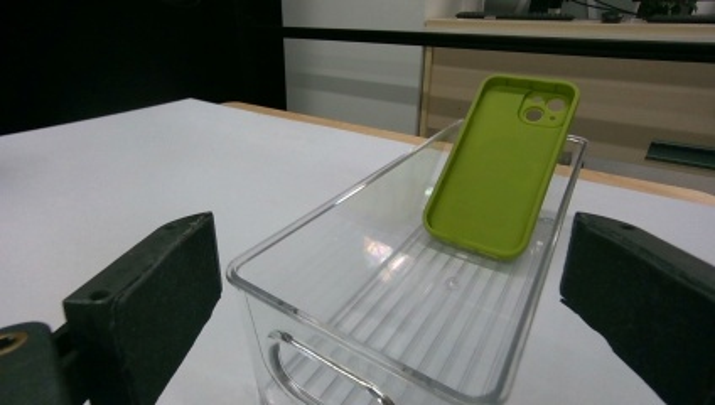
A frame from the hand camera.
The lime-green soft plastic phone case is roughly 7.6 centimeters across.
